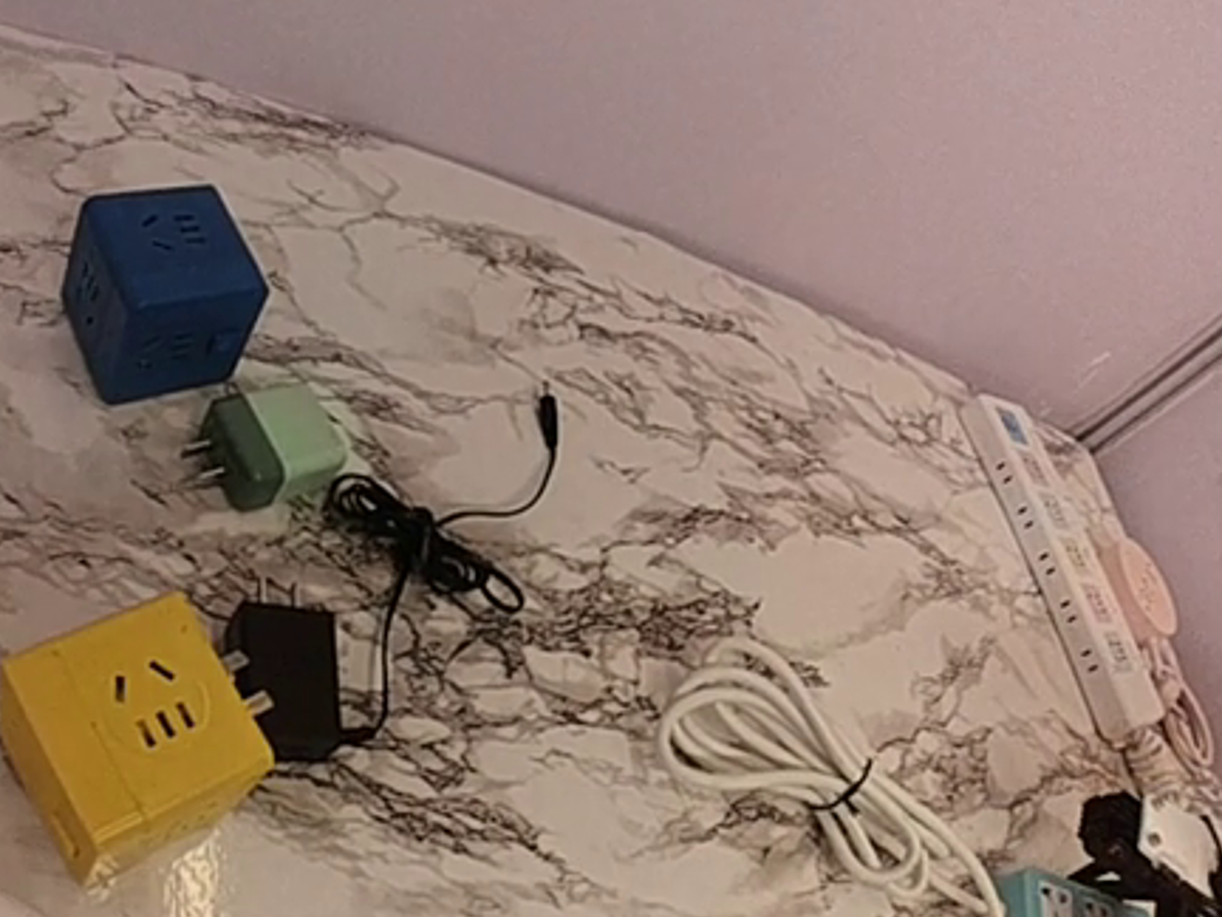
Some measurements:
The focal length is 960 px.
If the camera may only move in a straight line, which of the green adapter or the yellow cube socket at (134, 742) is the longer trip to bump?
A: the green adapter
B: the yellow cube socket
A
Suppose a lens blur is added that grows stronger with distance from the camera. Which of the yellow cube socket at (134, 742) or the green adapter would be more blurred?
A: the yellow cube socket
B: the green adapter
B
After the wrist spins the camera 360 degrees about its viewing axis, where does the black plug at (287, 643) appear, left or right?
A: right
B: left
B
